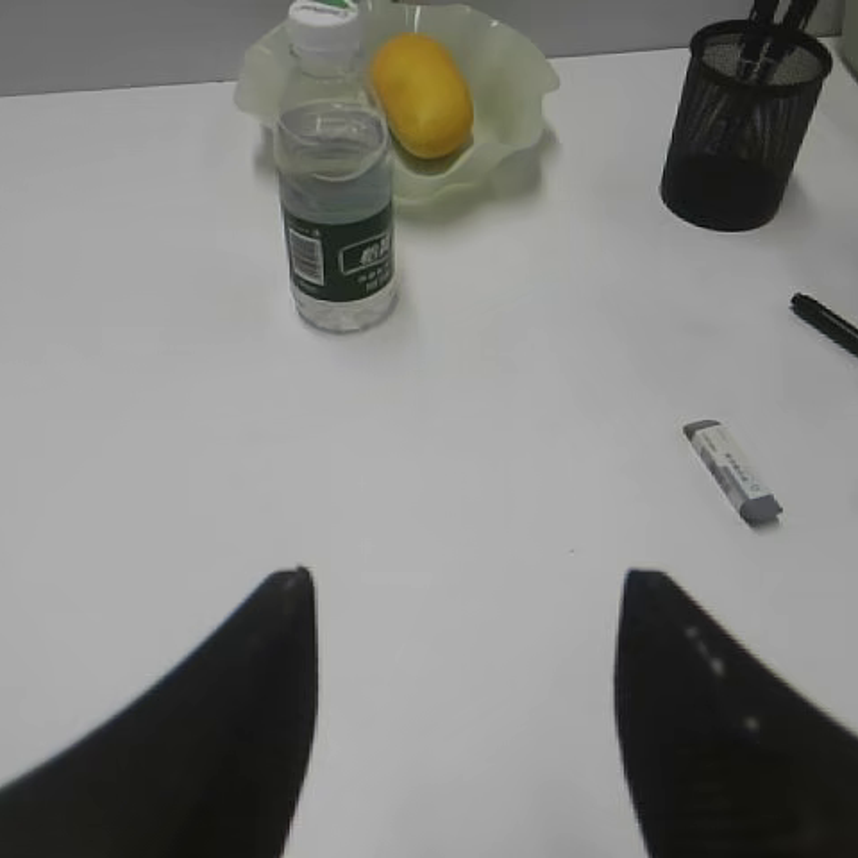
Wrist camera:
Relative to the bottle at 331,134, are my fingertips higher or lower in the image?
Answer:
In the image, the fingertips appear lower than the bottle at 331,134.
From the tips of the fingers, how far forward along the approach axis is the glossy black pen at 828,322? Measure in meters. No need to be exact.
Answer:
The glossy black pen at 828,322 is 0.38 meters ahead.
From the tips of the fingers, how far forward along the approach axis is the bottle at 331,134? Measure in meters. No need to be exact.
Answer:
The bottle at 331,134 is 0.32 meters ahead.
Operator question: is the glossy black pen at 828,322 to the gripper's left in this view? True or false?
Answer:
false
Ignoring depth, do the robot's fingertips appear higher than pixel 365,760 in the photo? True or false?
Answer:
True.
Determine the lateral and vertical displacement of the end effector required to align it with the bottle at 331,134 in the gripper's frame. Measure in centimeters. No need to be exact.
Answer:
Shift 6 centimeters left and 4 centimeters up.
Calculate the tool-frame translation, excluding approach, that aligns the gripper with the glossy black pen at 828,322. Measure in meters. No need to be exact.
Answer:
You'd move 0.21 meters right and 0.06 meters down.
